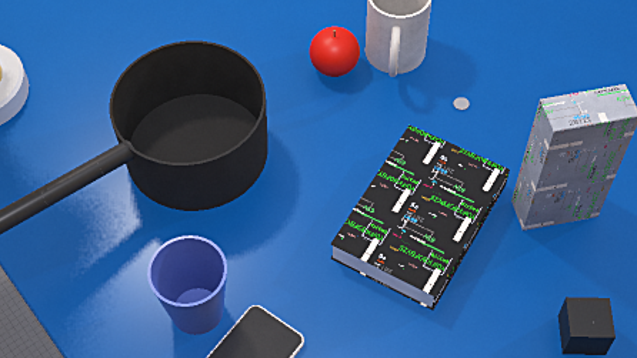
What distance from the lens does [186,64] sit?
116.5 cm

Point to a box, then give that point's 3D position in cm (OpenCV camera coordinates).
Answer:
(573,156), at (24.7, -2.2, 99.8)

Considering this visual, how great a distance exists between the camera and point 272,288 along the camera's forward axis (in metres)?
1.071

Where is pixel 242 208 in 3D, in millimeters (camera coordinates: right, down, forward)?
(-85, 33, 1126)

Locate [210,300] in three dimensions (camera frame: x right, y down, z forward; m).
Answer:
(-0.104, 0.117, 0.970)

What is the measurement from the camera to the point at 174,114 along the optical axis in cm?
119.3

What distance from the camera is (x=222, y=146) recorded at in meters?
1.168

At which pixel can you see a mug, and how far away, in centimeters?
[397,32], 115.1 centimeters

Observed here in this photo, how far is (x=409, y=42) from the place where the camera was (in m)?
1.183

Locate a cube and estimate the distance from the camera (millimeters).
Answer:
[586,325], 1000 millimeters

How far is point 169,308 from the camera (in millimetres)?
982

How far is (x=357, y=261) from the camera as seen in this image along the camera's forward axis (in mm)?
1066

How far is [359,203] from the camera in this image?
3.580ft
